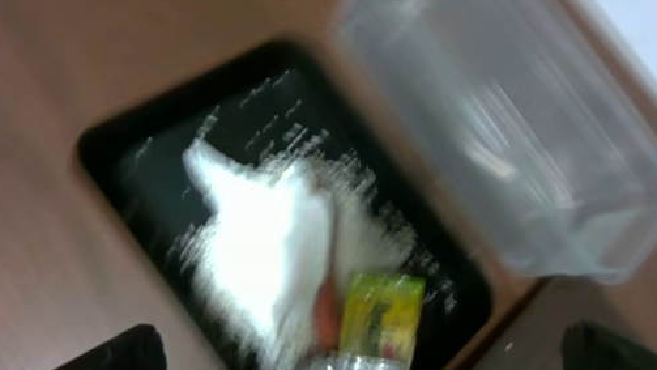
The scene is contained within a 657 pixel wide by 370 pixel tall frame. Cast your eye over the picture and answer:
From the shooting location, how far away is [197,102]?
339mm

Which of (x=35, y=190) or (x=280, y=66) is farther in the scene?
(x=280, y=66)

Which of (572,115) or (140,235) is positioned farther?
(572,115)

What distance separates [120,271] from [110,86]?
0.454 feet

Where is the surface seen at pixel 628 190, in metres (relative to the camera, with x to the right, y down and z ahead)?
(0.263, 0.004, 0.349)

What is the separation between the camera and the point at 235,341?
295mm

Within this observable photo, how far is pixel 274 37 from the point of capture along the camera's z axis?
1.241 ft

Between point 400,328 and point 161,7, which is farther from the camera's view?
point 161,7

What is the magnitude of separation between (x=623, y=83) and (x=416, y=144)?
30.3 centimetres

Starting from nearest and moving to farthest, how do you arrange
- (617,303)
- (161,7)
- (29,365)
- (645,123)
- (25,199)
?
(29,365), (25,199), (161,7), (617,303), (645,123)

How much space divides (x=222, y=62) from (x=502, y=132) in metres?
0.265

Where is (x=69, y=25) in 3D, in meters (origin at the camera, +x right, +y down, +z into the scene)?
(-0.195, -0.121, 0.338)

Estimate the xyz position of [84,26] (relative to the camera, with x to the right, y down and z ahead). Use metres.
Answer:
(-0.186, -0.121, 0.340)

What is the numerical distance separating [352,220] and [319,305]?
0.243 feet

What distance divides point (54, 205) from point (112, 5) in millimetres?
165

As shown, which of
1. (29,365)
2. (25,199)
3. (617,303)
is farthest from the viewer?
(617,303)

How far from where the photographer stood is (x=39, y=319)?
27.7 cm

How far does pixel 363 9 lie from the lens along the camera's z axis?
1.311ft

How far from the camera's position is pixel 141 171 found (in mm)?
315

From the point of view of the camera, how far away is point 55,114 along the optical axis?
0.316m

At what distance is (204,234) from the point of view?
311 millimetres

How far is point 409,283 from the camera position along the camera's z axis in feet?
1.028

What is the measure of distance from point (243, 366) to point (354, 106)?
0.215 m
